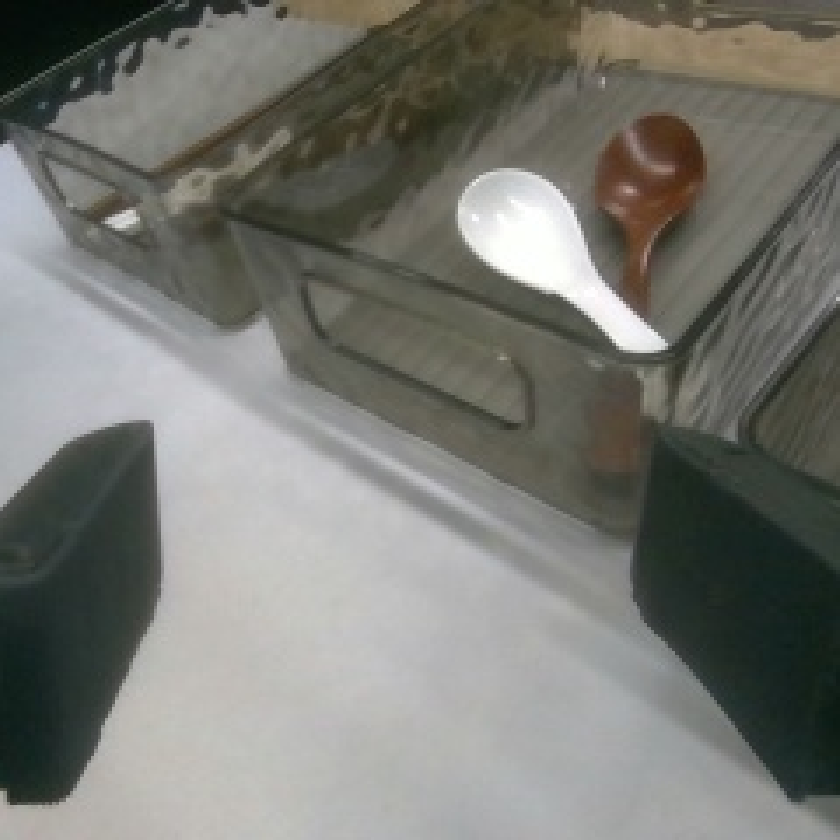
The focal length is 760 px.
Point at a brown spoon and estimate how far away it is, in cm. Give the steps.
Pixel: (652, 166)
Endpoints: (595, 187), (668, 220)
Apparent size = sqrt((668 - 595)**2 + (220 - 187)**2) = 80 px
Physical size ~ 3.2 cm
Distance = focal length * physical size / apparent size = 760 * 3.2 / 80 = 30.4 cm
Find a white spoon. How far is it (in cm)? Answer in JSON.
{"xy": [516, 218], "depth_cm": 29.7}
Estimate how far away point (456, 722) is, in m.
0.20
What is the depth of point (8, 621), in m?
0.06
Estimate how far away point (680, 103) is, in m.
0.36
